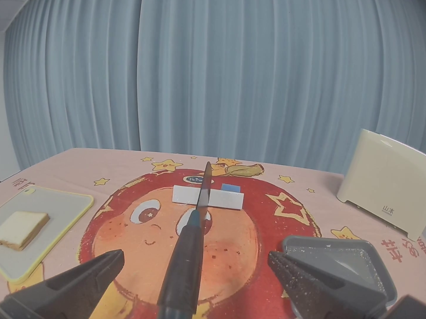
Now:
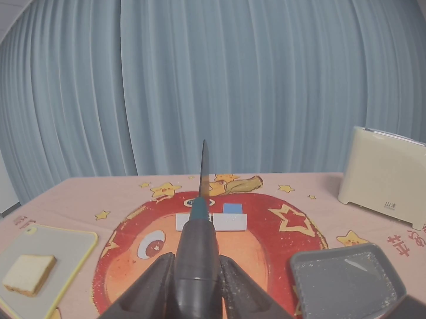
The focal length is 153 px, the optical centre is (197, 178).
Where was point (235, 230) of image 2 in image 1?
[230, 208]
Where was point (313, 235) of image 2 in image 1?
[308, 224]
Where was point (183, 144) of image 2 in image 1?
[190, 128]
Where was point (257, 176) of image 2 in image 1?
[259, 164]
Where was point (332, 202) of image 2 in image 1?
[330, 198]
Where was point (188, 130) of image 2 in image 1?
[197, 114]
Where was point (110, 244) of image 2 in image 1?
[105, 208]
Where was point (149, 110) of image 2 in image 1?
[159, 90]
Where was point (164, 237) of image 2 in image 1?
[159, 206]
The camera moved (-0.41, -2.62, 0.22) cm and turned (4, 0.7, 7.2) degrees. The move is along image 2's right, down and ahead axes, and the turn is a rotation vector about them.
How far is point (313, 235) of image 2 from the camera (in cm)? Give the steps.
In image 1: (308, 224)
Lens distortion: too large to triangulate
Depth by eye: about 20.1 cm
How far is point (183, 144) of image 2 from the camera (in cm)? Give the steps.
In image 1: (190, 128)
Lens distortion: small
Without the rotation = (190, 128) rotated by (-4, -0.7, -7.2) degrees = (183, 141)
Disparity in y = 141 - 144 = -3 px, too small to triangulate
Depth by eye: about 97.5 cm
